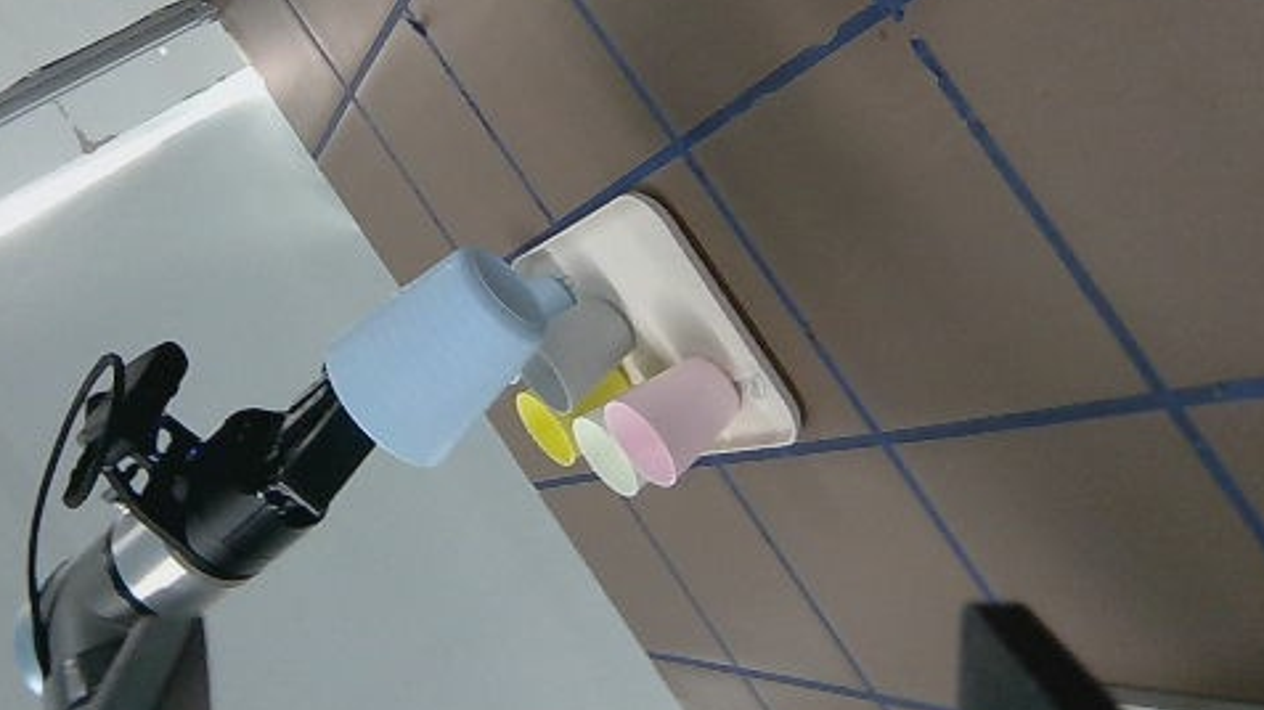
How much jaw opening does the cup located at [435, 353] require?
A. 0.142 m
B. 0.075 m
B
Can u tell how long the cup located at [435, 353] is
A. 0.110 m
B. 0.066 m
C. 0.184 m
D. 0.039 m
A
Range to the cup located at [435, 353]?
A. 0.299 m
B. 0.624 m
B
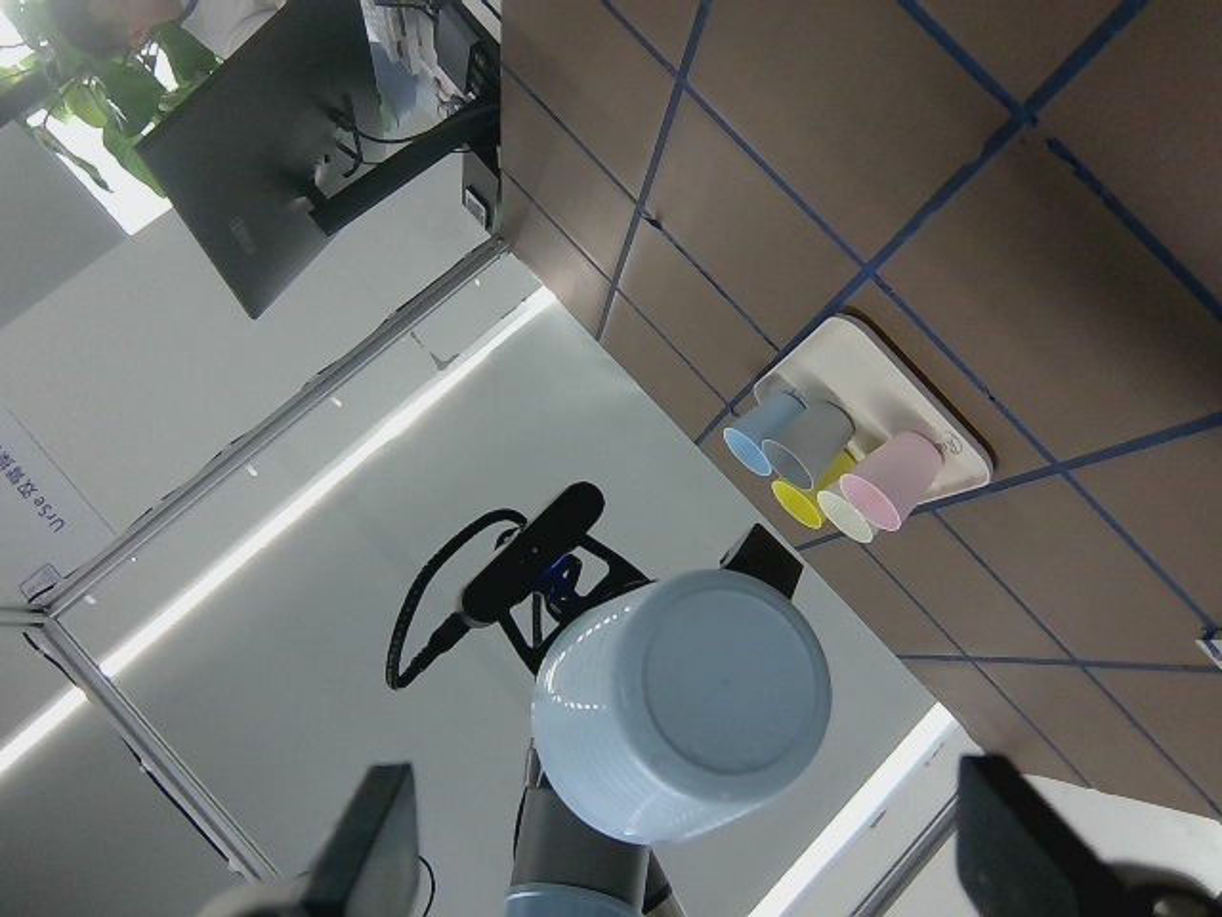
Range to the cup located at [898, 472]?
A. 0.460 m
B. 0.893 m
B
